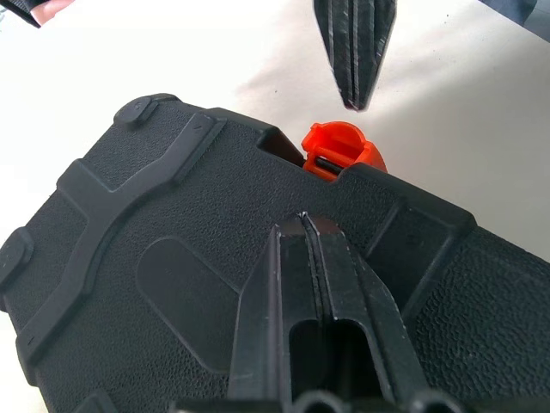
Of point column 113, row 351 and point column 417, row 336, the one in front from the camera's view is point column 417, row 336.
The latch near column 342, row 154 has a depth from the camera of 5 inches.
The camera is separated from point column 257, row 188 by 5 inches.
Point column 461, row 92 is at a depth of 7 inches.
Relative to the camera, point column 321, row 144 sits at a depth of 5 inches.
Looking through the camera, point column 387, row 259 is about 4 inches away.
